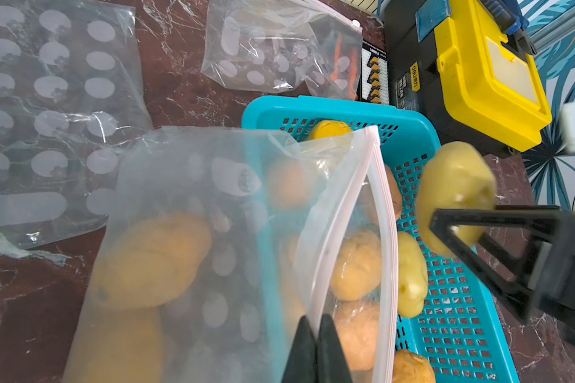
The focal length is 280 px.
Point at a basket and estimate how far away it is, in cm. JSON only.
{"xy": [454, 334], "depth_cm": 33.9}
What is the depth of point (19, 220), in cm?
24.0
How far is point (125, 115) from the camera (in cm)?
30.3
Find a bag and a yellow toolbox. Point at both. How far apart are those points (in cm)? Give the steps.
Bag: pixel (280, 39), depth ≈ 44.5 cm
Yellow toolbox: pixel (463, 71), depth ≈ 36.7 cm
Offset across the image ≈ 25.6 cm
Depth offset = 44.5 - 36.7 = 7.8 cm
Distance = √(offset across the image² + depth offset²) = √(25.6² + 7.8²) = 26.8 cm
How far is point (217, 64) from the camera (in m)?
0.371
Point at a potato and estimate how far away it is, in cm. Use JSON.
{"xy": [457, 185], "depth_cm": 23.6}
